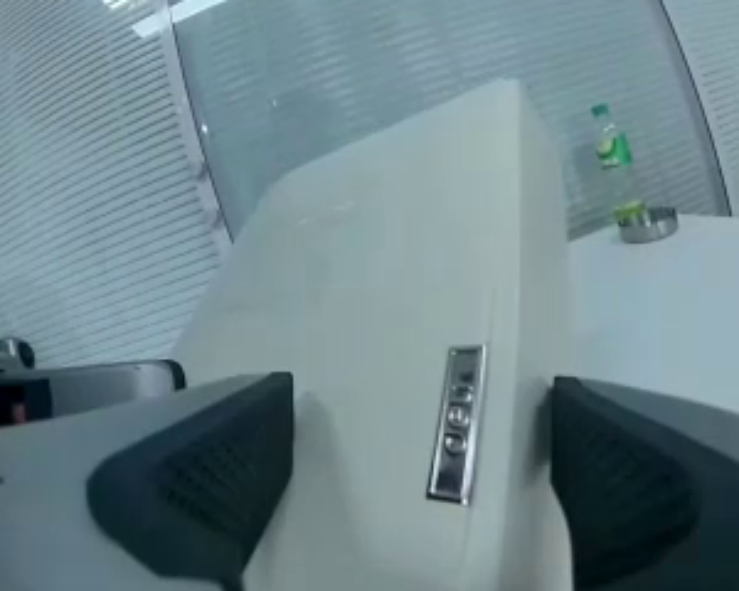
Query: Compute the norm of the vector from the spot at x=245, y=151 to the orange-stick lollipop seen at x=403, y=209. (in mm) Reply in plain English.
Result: The camera can't see the orange-stick lollipop from here.
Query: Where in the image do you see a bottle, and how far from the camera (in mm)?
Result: x=614, y=168, 560 millimeters
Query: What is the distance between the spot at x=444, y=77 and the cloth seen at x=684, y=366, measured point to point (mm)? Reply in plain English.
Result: I don't see any cloth in this image.
